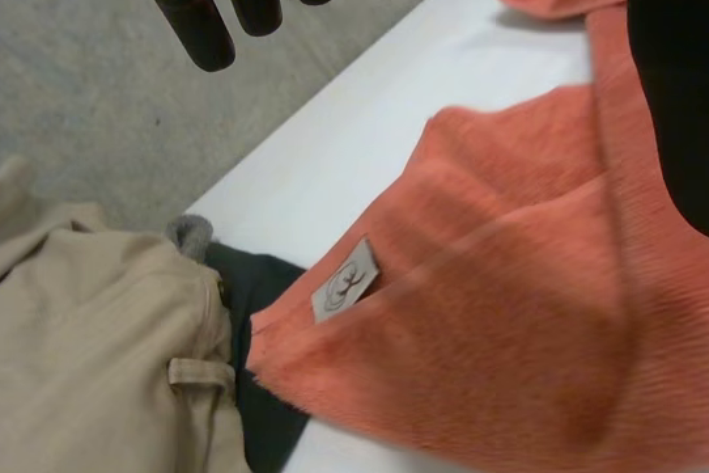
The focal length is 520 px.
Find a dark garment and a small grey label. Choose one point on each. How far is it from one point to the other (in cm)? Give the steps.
Dark garment: at (262, 277), depth ≈ 36.1 cm
Small grey label: at (344, 282), depth ≈ 28.3 cm
Offset across the image ≈ 6.9 cm
Depth offset = 36.1 − 28.3 = 7.8 cm
Total distance = √(offset across the image² + depth offset²) = √(6.9² + 7.8²) = 10.4 cm
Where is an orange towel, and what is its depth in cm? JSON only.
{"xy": [543, 299], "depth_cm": 19.4}
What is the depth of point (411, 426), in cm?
20.4
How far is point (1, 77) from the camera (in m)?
0.521
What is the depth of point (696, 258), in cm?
17.1
